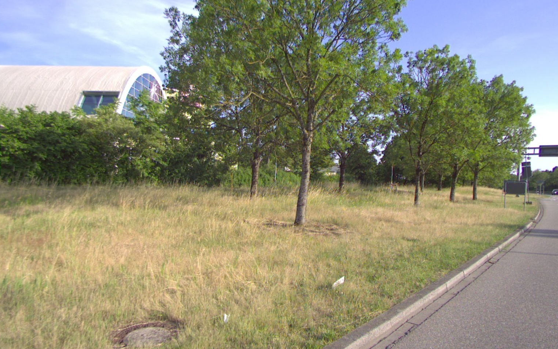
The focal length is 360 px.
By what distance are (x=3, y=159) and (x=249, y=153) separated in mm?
14723

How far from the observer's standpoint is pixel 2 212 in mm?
10591

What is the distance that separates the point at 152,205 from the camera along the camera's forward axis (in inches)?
519

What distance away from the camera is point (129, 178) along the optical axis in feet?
91.9

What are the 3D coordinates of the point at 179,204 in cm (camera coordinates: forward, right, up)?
(1378, -385, -110)

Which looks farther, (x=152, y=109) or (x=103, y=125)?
(x=152, y=109)

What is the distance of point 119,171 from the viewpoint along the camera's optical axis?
27612 millimetres

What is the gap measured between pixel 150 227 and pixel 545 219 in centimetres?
1748

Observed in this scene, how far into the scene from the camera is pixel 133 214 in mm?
11670

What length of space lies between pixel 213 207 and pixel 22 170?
602 inches

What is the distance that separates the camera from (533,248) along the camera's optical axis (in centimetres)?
897

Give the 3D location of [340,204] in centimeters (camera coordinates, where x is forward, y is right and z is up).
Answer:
(1780, 301, -139)

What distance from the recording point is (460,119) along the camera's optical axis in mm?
21020

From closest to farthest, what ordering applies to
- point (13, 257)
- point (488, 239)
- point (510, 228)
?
point (13, 257), point (488, 239), point (510, 228)

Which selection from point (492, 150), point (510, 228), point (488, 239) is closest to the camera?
point (488, 239)

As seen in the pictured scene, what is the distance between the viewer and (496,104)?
25578 mm

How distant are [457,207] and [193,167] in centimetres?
2127

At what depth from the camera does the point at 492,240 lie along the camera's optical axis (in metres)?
9.20

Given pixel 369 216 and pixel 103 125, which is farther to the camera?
pixel 103 125

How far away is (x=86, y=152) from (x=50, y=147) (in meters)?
3.62

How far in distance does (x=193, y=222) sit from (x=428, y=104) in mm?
15959

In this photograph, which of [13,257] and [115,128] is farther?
[115,128]

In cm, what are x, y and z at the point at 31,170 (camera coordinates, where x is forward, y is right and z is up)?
(2208, -1552, 25)
